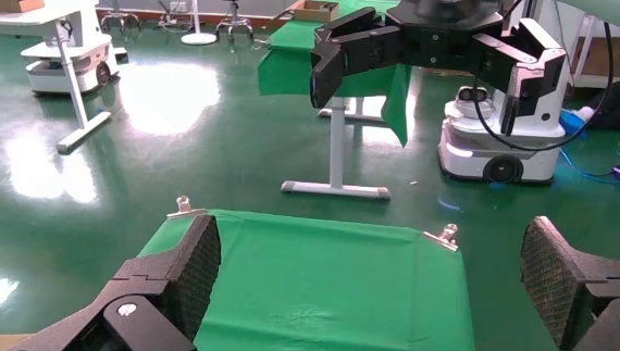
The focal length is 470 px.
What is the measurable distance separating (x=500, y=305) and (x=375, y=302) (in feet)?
3.77

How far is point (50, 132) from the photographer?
2.97 metres

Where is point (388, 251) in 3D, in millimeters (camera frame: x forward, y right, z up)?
(865, 147, -142)

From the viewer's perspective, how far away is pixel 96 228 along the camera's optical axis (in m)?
2.12

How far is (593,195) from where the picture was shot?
2.32 metres

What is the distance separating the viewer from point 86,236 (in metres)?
2.07

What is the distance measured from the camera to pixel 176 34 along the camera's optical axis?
16.124 feet

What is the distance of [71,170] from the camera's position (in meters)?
2.57

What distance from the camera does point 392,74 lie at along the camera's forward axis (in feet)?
6.16

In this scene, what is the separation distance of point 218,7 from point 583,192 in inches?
155.48

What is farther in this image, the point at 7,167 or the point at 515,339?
the point at 7,167

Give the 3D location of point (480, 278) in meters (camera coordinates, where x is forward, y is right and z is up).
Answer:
(1.810, 0.675, -0.410)

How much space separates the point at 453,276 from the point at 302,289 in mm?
264

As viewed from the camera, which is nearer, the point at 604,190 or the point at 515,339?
the point at 515,339

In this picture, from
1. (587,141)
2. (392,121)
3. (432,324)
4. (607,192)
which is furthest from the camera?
(587,141)

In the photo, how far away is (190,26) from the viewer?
16.763 feet

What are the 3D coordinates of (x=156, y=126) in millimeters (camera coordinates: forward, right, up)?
(3039, -950, 299)

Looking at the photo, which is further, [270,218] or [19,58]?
[19,58]

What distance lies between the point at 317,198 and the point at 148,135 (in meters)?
1.23

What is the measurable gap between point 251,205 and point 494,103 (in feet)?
4.32

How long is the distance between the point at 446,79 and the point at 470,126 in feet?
5.57

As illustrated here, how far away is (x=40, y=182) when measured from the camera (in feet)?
8.06

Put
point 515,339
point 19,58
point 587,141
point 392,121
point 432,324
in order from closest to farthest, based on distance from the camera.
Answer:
point 432,324 < point 515,339 < point 392,121 < point 587,141 < point 19,58
